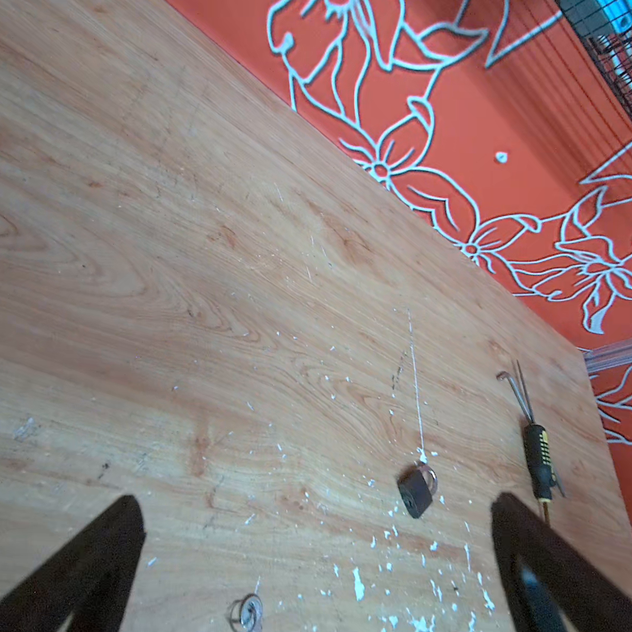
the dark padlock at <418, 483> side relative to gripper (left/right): right
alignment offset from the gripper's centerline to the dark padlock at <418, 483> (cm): 10.5 to the right; 21.6 down
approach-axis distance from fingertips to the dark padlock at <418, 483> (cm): 18.2
